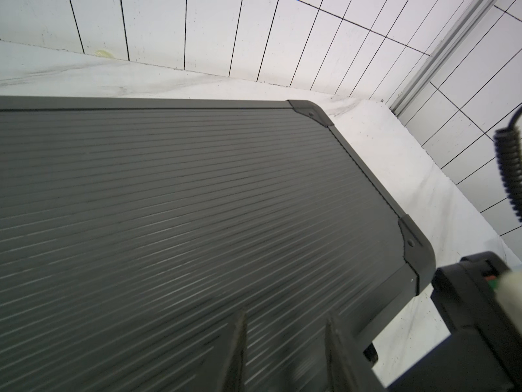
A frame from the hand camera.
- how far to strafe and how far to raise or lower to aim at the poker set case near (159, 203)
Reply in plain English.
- 63 mm to the left and 32 mm up to line up with the poker set case near (159, 203).
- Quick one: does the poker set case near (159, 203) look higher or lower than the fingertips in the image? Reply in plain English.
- The poker set case near (159, 203) is higher in the image.
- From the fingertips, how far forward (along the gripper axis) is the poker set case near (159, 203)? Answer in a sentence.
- That'd be 41 mm.
